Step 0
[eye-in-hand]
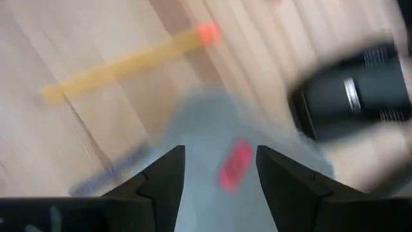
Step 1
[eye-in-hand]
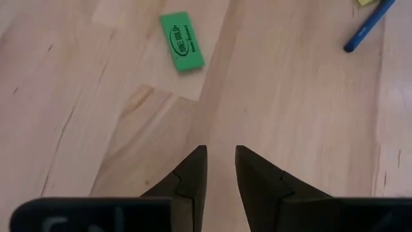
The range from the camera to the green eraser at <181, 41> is 15.1 cm.
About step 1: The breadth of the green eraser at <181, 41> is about 2.0 cm.
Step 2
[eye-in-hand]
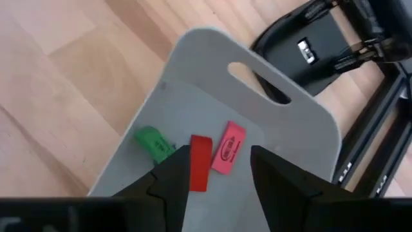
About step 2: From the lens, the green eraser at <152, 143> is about 16.9 cm away.
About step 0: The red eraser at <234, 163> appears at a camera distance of 22.7 cm.
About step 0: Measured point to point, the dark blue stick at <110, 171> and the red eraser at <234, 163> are 12.8 cm apart.
